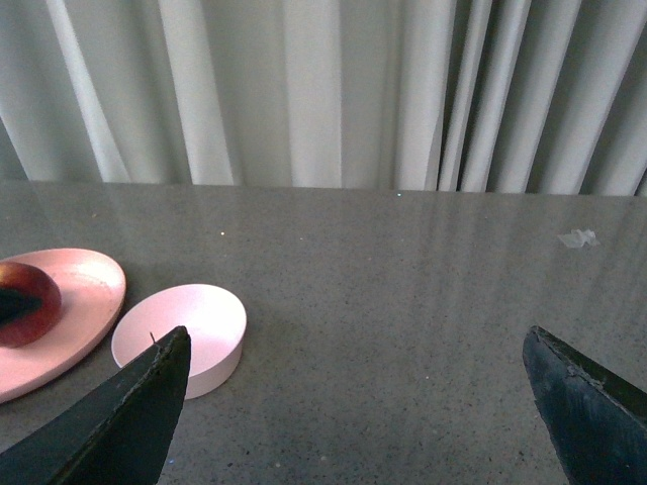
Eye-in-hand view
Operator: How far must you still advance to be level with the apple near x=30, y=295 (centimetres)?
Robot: 24.2
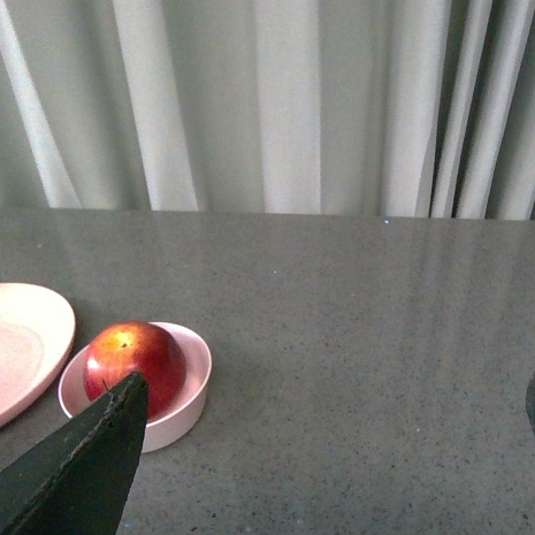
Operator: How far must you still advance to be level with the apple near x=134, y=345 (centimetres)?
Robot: 19.4
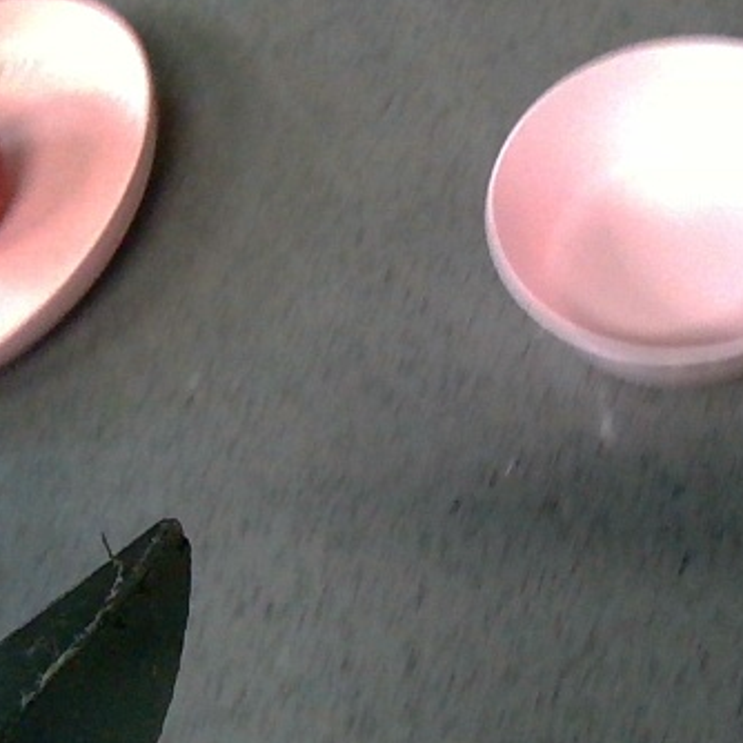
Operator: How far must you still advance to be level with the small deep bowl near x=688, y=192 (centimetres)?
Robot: 22.6
